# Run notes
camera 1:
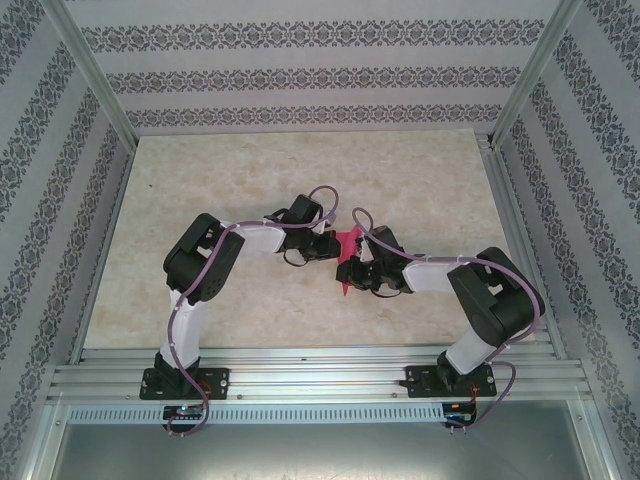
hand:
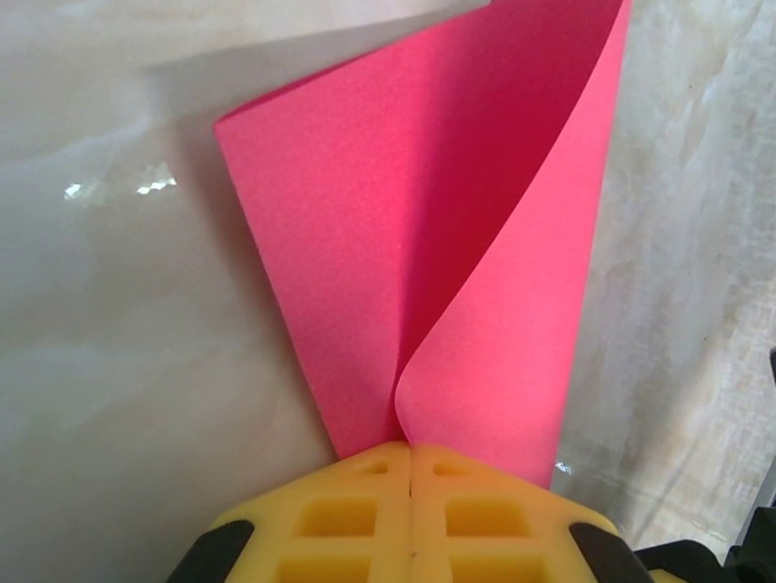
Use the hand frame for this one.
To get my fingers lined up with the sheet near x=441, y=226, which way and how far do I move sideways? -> right 0.2 inches
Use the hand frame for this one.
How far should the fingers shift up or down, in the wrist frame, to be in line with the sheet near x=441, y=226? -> up 1.7 inches
